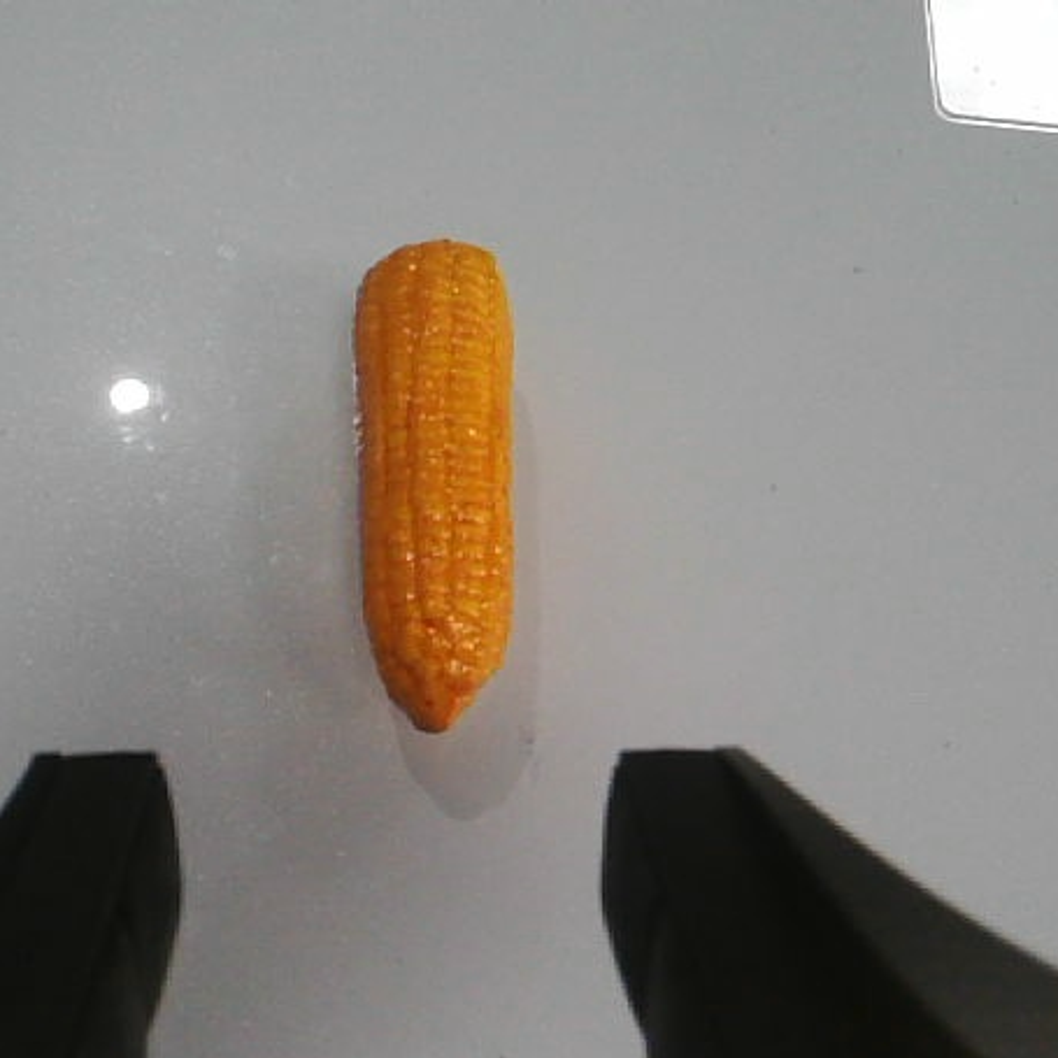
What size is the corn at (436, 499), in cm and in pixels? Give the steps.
Physical size ≈ 13.1 cm
Edge pixels: (431, 243), (441, 731)
Size in the image = √((441 - 431)² + (731 - 243)²) = 488 px
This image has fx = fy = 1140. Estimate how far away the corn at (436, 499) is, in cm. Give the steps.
Depth = focal length × physical size / size in the image = 1140 × 13.1 / 488 = 30.6 cm
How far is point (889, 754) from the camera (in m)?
0.302
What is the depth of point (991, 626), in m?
0.318
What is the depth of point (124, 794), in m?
0.101
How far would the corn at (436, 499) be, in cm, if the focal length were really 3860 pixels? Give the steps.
Depth = focal length × physical size / size in the image = 3860 × 13.1 / 488 = 103.6 cm
